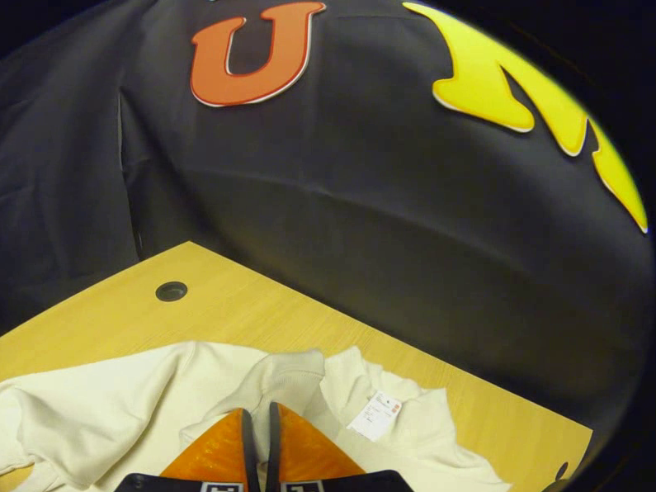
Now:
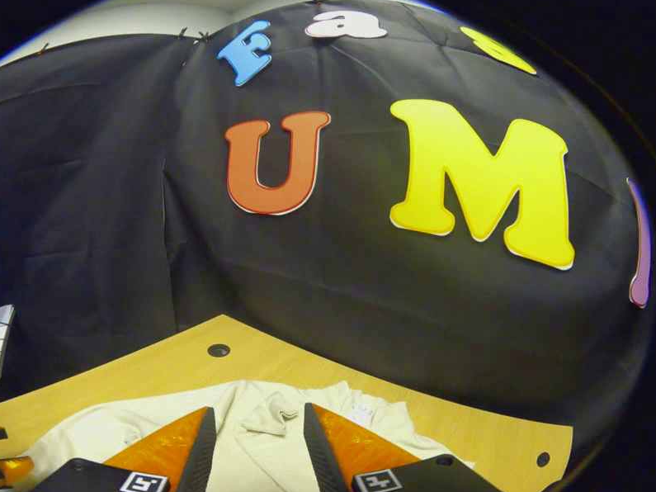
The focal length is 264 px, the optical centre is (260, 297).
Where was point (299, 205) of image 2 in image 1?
[285, 86]
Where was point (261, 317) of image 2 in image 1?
[234, 245]
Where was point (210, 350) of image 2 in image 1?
[159, 291]
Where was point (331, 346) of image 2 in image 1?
[335, 289]
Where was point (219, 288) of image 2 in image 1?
[186, 208]
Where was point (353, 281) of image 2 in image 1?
[375, 184]
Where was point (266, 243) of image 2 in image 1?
[239, 137]
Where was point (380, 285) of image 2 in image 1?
[421, 193]
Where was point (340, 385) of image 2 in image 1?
[348, 356]
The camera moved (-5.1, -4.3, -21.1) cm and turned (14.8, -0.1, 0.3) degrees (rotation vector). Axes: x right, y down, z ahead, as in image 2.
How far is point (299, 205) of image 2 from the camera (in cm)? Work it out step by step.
Match in image 1: (285, 86)
Lens distortion: too large to triangulate
Depth by eye ≈ 54.1 cm
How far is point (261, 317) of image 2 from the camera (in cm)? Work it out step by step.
Match in image 1: (234, 245)
Lens distortion: too large to triangulate
Depth by eye ≈ 71.5 cm
